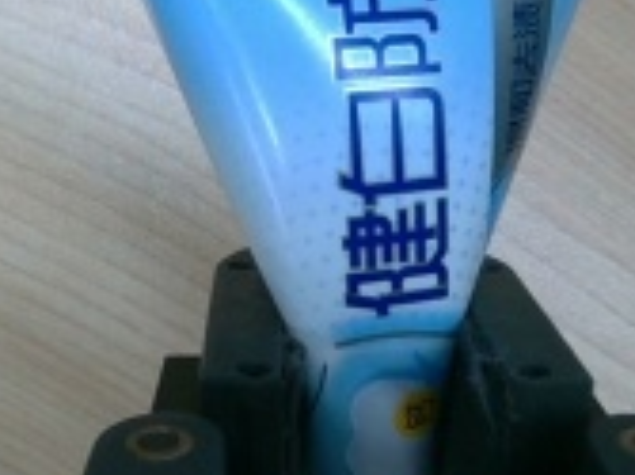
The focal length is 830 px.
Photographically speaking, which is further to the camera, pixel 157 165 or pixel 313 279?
pixel 157 165

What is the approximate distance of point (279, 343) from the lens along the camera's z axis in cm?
8.1

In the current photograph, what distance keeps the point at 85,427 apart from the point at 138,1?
9.5cm

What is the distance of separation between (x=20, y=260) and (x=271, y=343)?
11.6 centimetres

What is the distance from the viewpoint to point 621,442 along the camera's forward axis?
0.237ft

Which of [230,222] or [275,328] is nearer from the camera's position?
[275,328]

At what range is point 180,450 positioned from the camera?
70 mm

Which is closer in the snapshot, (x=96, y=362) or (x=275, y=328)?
(x=275, y=328)

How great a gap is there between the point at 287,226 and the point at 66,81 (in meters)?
0.124

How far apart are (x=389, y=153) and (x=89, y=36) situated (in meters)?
0.130

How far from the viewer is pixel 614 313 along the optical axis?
19.2 centimetres

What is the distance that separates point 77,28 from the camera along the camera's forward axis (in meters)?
0.183

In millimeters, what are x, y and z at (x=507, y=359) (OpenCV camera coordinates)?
(18, 11, 78)

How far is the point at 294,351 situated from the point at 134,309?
106 millimetres

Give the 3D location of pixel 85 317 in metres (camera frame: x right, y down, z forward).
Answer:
(-0.051, 0.018, 0.180)

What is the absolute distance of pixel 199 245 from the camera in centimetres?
18.3

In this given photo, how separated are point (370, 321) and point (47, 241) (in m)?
0.119

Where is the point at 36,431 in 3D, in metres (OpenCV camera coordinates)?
(-0.062, 0.043, 0.178)

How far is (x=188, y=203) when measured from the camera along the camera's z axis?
0.183 metres

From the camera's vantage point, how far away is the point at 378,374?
8.3 centimetres

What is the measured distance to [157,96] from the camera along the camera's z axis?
0.184 metres
